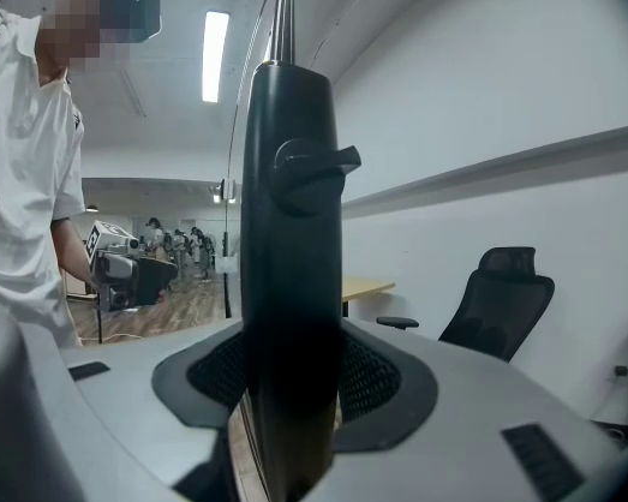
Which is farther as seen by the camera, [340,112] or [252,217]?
[340,112]

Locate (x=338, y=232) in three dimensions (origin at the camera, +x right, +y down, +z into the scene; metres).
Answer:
(0.012, -0.009, 0.089)

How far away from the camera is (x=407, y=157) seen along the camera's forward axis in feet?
4.183

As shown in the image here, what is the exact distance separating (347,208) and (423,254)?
1041mm

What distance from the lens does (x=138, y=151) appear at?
2.136 metres

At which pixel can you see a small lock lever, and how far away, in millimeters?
(315, 162), 76 millimeters

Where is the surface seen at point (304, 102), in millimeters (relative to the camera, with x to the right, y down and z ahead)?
(-3, -77, 76)

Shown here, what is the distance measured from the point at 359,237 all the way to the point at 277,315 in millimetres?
1943

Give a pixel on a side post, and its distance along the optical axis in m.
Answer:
[291,237], 0.080 m

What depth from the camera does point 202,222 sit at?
4.673 m

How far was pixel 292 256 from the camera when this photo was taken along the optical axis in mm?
81

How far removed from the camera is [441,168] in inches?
41.41

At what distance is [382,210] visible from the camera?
1.648 meters

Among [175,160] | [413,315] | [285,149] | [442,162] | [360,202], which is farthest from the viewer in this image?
[175,160]

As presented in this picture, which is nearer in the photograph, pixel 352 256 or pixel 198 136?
pixel 352 256

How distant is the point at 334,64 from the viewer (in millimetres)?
1563

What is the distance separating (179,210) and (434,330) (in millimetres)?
5918

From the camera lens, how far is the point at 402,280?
149.3 centimetres

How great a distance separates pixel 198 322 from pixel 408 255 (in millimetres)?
2471
